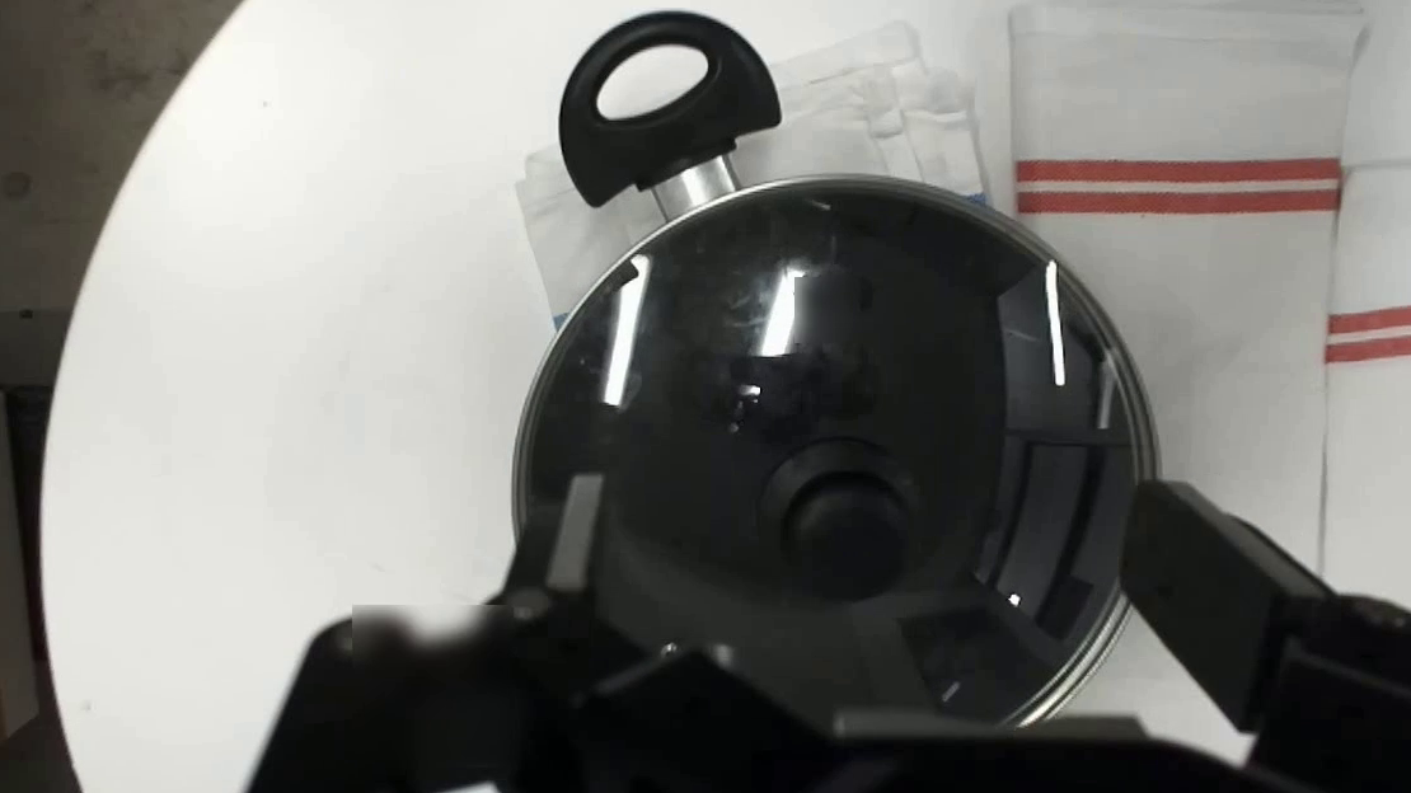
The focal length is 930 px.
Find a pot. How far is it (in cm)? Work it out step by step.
Position in the image: (839, 386)
Opposite edges: (601, 279), (1118, 629)
Size in pixels = √((1118 − 601)² + (629 − 279)²) = 624 px
True size ≈ 23.6 cm
Distance = focal length × true size / size in pixels = 930 × 23.6 / 624 = 35.2 cm
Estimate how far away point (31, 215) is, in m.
1.194
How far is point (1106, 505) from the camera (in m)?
0.353
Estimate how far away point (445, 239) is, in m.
0.468
